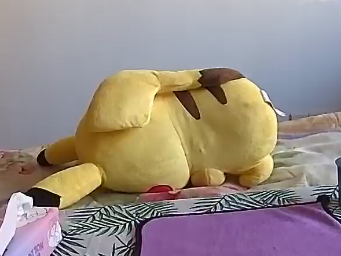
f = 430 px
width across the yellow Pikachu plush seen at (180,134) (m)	0.219
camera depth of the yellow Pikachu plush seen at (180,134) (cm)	78.6
